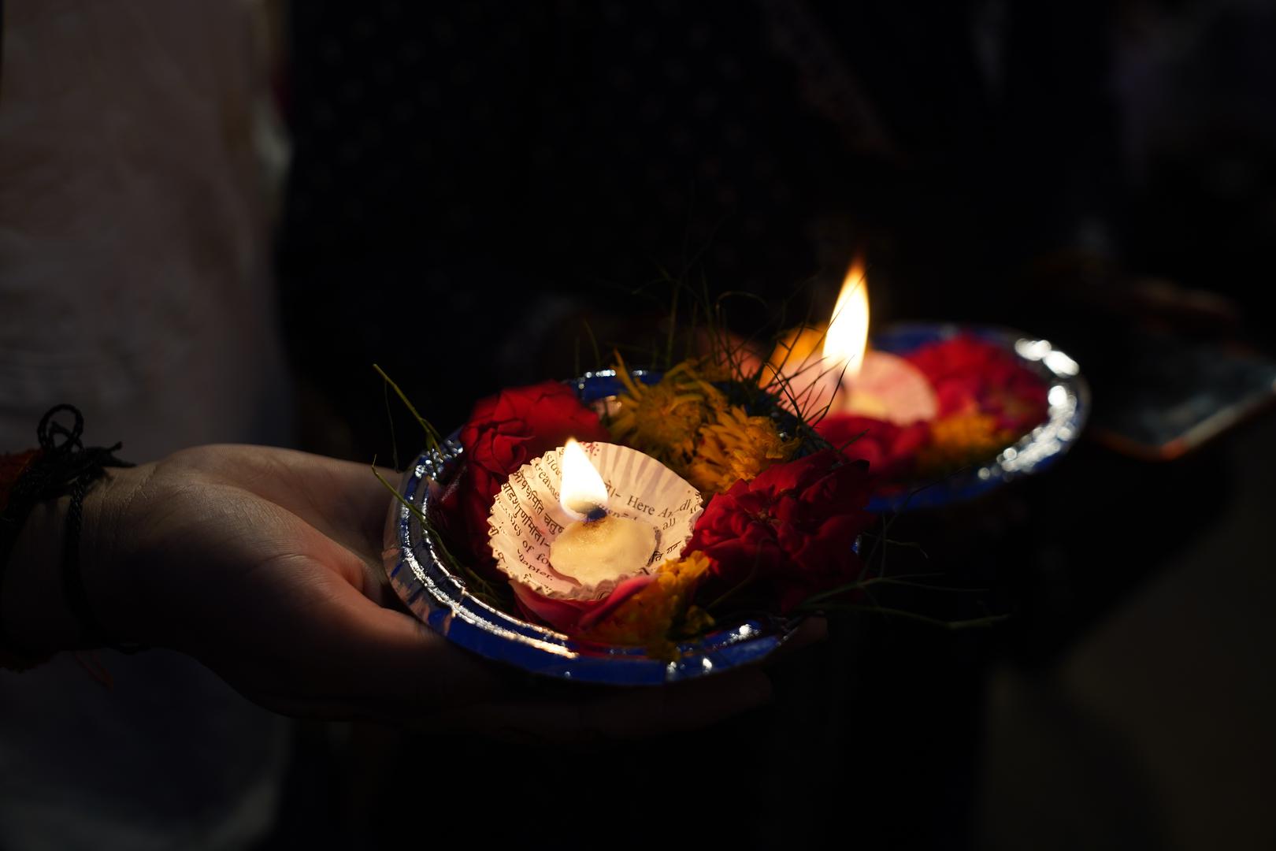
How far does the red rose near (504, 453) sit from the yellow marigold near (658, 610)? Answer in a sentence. They're about 7.0 centimeters apart.
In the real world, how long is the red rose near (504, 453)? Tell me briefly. Around 5.4 centimeters long.
